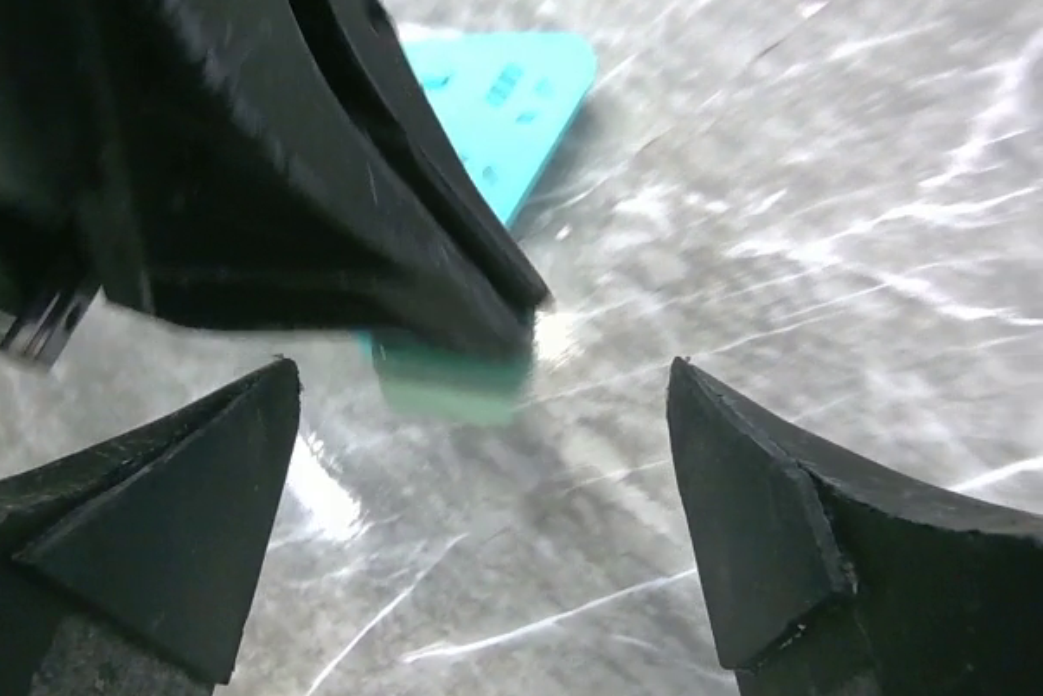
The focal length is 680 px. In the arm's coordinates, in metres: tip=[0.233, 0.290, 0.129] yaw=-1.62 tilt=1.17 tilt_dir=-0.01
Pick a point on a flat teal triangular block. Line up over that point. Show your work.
Flat teal triangular block: pixel (507, 99)
Going straight down, the gripper lands at: (515, 430)
Gap right in the picture ≈ -0.001 m
Gap up in the picture ≈ 0.124 m
Picture right, in the arm's axes = (cos(yaw), sin(yaw)) = (cos(-1.62), sin(-1.62)) = (-0.049, -0.999)
Picture up, in the arm's axes = (-sin(yaw), cos(yaw)) = (0.999, -0.049)
Move = gap right · picture right + gap up · picture up = -0.001 · (-0.049, -0.999) + 0.124 · (0.999, -0.049) = (0.124, -0.005) m
Goal = tip + move = (0.233, 0.290) + (0.124, -0.005) = (0.357, 0.285) m
Distance to move = √(0.124² + (-0.005)²) = 0.124 m
Lined up before moving (within 0.02 m)? 0.124 ≥ 0.02, so no
